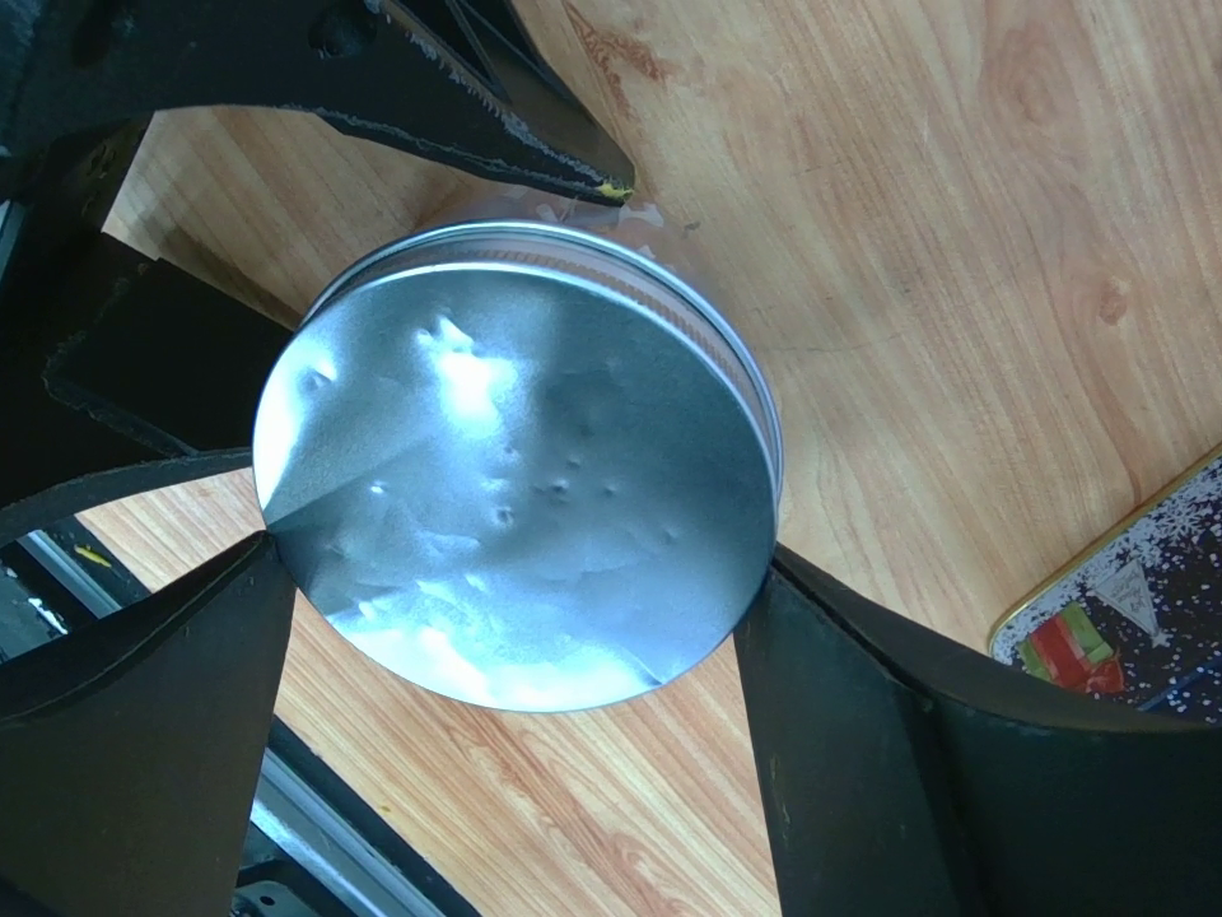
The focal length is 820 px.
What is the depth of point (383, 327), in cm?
11.2
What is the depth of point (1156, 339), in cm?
16.8
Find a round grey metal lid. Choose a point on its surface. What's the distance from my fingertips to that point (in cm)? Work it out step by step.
Where the fingertips would meet: at (502, 550), depth ≈ 14.9 cm
Round grey metal lid: at (519, 473), depth ≈ 11.9 cm
Ahead = object depth − fingertip depth = 11.9 − 14.9 = -3.0 cm
Right of the fingertips ≈ 0.3 cm
Down from the fingertips ≈ -1.5 cm
Total distance = √(ahead² + right² + down²) = √((-3.0)² + 0.3² + (-1.5)²) = 3.4 cm
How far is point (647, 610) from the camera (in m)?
0.128
